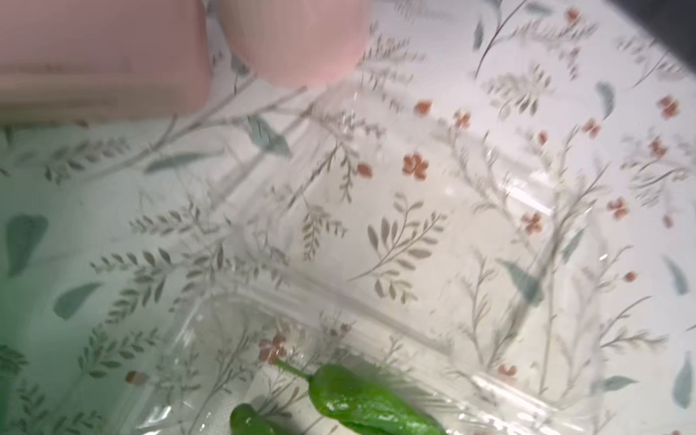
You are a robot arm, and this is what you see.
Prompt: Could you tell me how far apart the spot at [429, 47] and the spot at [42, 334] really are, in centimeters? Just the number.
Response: 26.6

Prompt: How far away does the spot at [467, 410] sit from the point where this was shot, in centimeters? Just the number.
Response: 17.9

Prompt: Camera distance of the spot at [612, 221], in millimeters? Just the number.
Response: 221

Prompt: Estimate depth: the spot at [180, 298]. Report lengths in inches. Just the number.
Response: 7.4

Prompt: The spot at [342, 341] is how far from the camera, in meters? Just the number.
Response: 0.187

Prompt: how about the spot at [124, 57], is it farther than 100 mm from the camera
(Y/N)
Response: Y

